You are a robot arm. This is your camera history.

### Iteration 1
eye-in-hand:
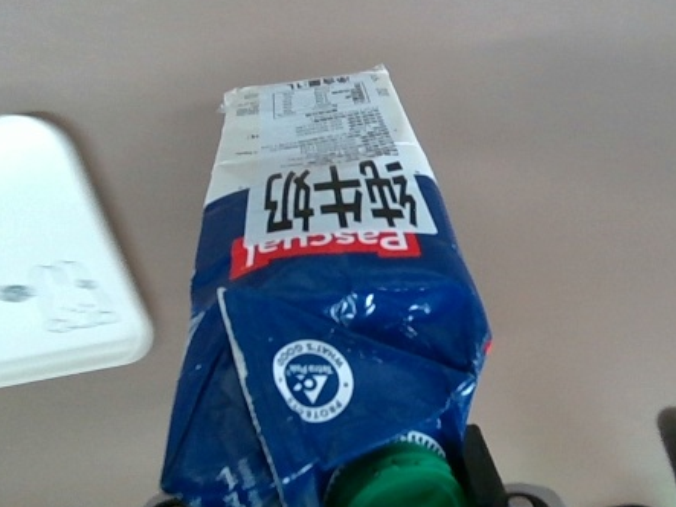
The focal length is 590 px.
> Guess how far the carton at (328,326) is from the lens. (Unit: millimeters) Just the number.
124
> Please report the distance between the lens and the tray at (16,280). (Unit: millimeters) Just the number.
513

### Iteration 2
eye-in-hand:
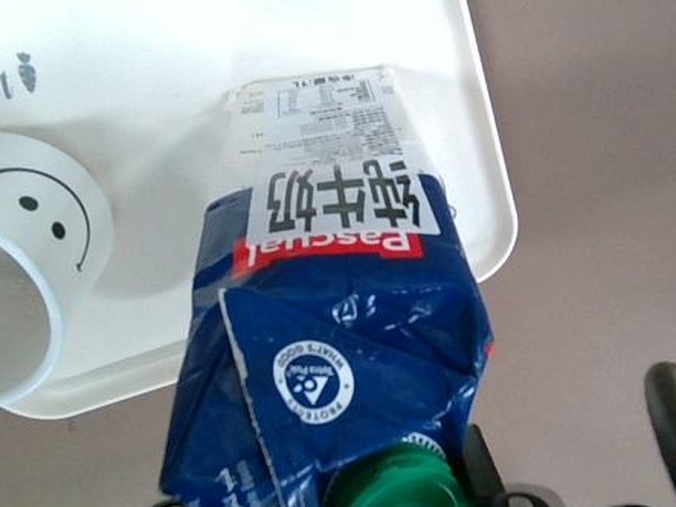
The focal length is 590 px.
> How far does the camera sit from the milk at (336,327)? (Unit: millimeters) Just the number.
125
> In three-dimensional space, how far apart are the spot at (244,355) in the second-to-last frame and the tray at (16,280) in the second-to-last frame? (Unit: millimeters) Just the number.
463
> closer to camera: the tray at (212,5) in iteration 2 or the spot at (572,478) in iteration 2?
tray at (212,5) in iteration 2
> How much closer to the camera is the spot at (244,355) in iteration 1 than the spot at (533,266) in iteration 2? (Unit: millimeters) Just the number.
213
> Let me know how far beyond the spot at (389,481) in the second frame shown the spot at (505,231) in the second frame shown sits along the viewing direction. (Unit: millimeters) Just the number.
193
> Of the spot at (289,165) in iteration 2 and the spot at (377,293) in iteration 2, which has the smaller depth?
spot at (377,293) in iteration 2
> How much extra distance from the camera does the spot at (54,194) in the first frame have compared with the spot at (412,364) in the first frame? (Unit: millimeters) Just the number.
352
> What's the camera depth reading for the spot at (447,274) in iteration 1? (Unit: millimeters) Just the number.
132
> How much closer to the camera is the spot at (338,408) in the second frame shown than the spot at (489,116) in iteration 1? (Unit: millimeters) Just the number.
302
